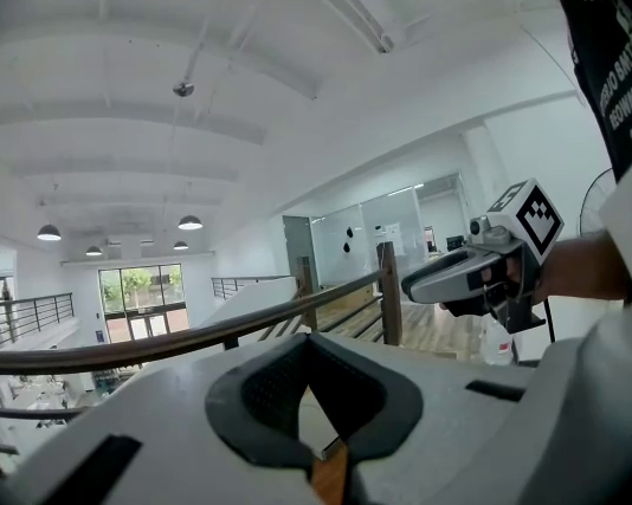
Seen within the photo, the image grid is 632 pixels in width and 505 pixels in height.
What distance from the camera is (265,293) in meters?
2.505

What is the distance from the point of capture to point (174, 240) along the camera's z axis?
541.8cm

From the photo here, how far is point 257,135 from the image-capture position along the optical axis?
3209 mm

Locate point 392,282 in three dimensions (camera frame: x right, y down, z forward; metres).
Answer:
(0.847, 0.330, 1.910)

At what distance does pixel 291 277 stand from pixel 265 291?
1.820 ft

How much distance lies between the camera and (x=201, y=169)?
374.0 cm

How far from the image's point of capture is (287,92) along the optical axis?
2.257 meters

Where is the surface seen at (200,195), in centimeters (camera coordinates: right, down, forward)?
(-364.6, -179.9, 485.9)

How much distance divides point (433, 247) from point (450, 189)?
7.653 ft

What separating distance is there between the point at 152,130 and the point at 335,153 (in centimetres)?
334.4

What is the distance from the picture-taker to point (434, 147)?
1927 millimetres

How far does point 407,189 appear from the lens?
350.9 cm

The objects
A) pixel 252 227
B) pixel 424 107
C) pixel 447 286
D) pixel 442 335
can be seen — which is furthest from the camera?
pixel 252 227

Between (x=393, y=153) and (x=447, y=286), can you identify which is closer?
(x=447, y=286)

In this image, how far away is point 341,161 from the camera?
2.151m

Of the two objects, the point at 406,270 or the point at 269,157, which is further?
the point at 406,270

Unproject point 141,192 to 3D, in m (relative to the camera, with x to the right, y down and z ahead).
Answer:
(-4.930, -1.692, 3.595)

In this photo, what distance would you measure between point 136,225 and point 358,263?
295.21 inches

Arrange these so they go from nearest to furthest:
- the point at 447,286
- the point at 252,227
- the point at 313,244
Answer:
1. the point at 447,286
2. the point at 252,227
3. the point at 313,244

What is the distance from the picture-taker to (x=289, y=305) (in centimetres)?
88.6

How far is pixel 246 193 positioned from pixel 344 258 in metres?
3.032

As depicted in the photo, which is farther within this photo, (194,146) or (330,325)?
(194,146)

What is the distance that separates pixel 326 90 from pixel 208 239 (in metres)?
6.152
